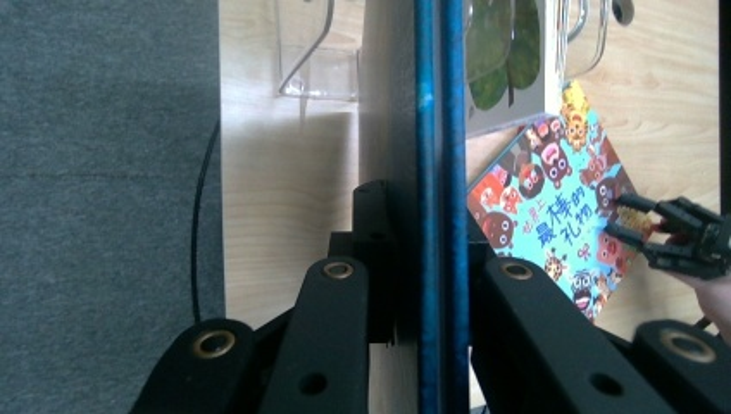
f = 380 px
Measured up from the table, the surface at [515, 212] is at 2.1 cm.
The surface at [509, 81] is 9.9 cm above the table.
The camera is 34.7 cm above the table.
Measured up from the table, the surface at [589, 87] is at 0.0 cm.
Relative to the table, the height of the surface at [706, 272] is 10.9 cm.
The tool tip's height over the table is 24.9 cm.
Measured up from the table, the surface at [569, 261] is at 2.1 cm.
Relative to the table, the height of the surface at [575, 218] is 2.2 cm.
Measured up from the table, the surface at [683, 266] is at 9.5 cm.
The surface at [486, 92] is 6.9 cm above the table.
